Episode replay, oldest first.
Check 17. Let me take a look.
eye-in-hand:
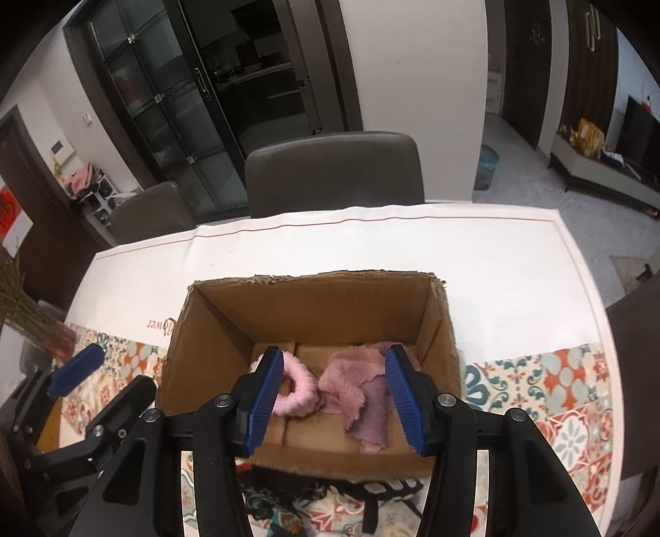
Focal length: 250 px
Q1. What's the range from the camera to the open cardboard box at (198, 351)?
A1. Around 228 millimeters

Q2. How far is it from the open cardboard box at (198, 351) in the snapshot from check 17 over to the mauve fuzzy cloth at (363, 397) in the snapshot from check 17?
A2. Around 173 millimeters

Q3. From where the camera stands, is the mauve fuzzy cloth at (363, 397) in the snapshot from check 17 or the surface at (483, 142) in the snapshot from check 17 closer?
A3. The mauve fuzzy cloth at (363, 397) in the snapshot from check 17

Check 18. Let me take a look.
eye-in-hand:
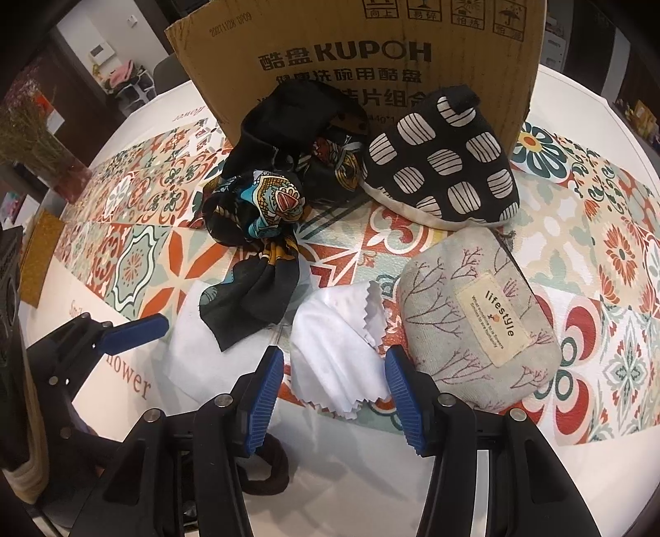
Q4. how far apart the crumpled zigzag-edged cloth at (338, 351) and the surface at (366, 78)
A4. Around 153 millimeters

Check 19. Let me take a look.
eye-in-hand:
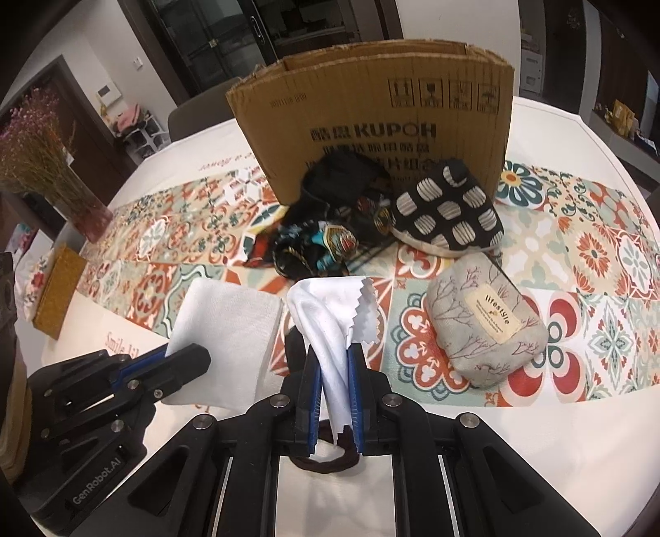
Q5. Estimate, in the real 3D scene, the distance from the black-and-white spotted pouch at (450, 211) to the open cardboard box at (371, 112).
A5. Around 98 millimeters

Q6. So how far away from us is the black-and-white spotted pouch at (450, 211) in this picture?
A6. Around 179 millimeters

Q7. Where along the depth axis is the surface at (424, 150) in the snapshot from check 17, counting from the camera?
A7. Around 1078 millimeters

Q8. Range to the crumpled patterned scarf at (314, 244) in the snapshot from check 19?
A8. Around 187 millimeters

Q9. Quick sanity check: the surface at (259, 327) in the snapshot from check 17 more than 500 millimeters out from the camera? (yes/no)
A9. No

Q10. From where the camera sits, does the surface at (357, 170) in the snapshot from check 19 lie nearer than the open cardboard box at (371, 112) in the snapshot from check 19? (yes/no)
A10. No

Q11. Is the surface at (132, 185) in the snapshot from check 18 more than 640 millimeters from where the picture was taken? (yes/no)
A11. No

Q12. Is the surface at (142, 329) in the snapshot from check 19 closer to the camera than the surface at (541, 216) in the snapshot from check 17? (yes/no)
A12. Yes

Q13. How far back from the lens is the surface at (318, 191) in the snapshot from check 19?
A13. Around 199 millimeters

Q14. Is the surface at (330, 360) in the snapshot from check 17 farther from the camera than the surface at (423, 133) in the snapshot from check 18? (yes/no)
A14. Yes

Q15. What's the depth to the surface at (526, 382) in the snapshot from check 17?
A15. Around 242 millimeters

